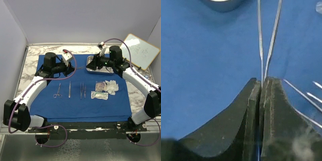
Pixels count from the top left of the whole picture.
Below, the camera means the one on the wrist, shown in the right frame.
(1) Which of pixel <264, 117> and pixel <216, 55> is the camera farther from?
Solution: Pixel <216, 55>
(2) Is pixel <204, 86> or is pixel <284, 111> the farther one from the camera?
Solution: Pixel <204, 86>
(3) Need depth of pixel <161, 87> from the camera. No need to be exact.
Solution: Approx. 358 mm
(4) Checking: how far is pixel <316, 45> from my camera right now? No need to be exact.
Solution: Approx. 363 mm
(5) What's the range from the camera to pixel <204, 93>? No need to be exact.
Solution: Approx. 355 mm
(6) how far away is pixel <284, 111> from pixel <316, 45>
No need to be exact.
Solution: Approx. 278 mm
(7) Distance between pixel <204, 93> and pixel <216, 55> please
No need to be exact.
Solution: Approx. 45 mm
